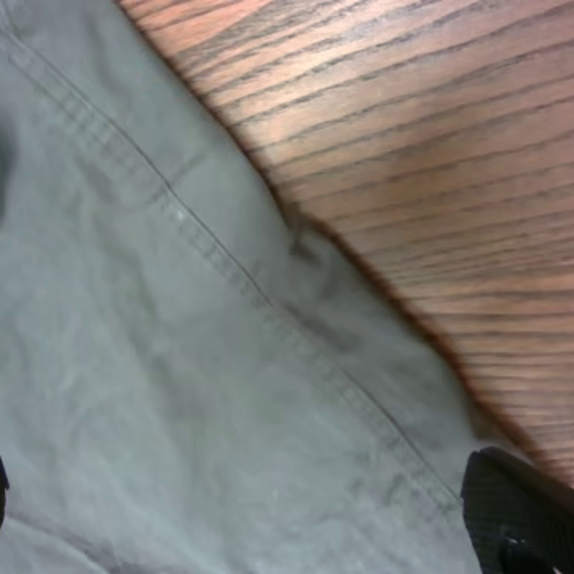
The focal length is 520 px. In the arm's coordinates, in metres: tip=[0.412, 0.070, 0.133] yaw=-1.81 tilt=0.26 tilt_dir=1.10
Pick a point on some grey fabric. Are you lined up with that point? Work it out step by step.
Grey fabric: pixel (118, 332)
Where the gripper would land: (316, 251)
Gap right in the picture ≈ -0.097 m
Gap up in the picture ≈ -0.053 m
Picture right, in the arm's axes = (cos(yaw), sin(yaw)) = (cos(-1.81), sin(-1.81)) = (-0.237, -0.972)
Picture up, in the arm's axes = (-sin(yaw), cos(yaw)) = (0.972, -0.237)
Move = gap right × picture right + gap up × picture up = -0.097 × (-0.237, -0.972) + (-0.053) × (0.972, -0.237) = (-0.029, 0.107) m
Target = tip + move = (0.412, 0.070) + (-0.029, 0.107) = (0.383, 0.177) m
Distance to move = √((-0.029)² + 0.107²) = 0.111 m
Lined up (within 0.02 m)? 0.111 ≥ 0.02, so no
